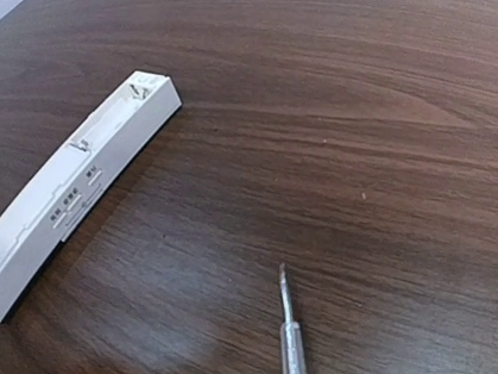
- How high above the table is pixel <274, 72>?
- Roughly 0cm.
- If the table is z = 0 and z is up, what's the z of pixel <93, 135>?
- Roughly 2cm.
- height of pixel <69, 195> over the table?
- Roughly 2cm.
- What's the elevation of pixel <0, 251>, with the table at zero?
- Roughly 2cm.
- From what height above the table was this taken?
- Roughly 13cm.
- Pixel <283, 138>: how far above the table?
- Roughly 0cm.
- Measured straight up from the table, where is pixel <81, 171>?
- Roughly 2cm.
